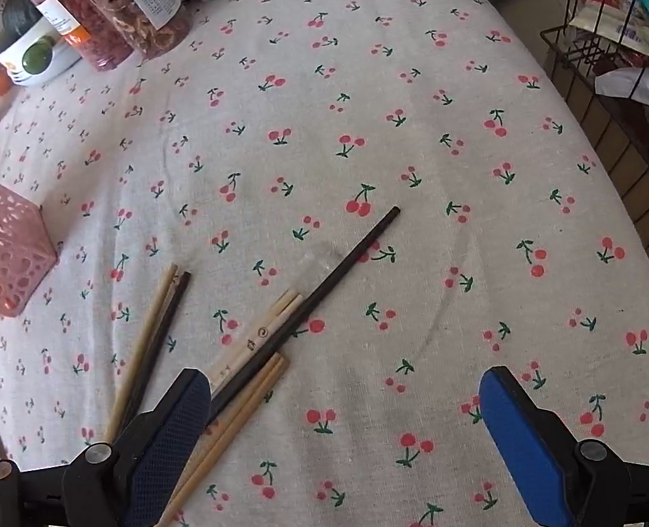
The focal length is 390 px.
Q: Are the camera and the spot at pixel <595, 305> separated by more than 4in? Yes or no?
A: yes
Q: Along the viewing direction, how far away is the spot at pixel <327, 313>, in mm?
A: It's about 175mm away.
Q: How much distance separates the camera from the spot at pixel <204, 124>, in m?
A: Roughly 0.230m.
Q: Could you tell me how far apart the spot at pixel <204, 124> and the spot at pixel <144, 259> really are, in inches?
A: About 3.6in.
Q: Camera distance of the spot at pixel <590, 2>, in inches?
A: The depth is 9.4in.
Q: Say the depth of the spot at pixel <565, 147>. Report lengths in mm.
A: I'd say 167mm.
